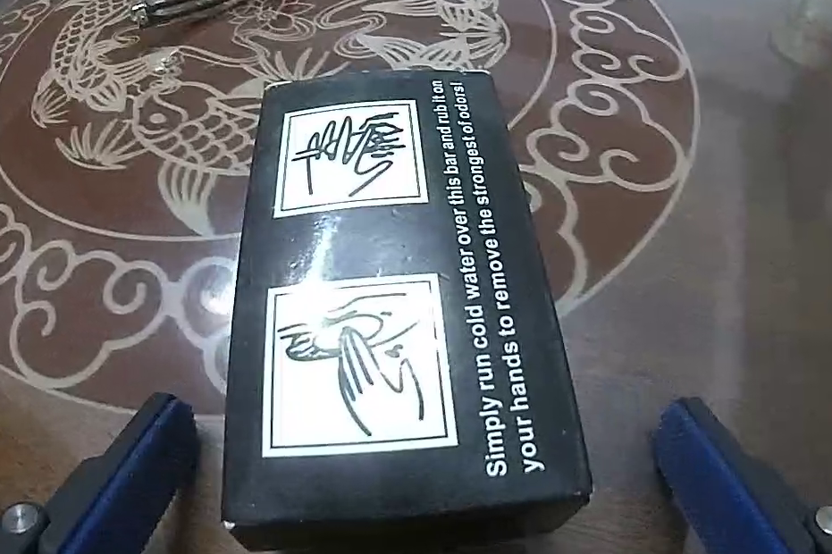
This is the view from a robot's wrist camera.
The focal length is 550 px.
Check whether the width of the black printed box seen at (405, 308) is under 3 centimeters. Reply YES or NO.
NO
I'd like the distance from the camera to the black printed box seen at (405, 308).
0.097 meters.
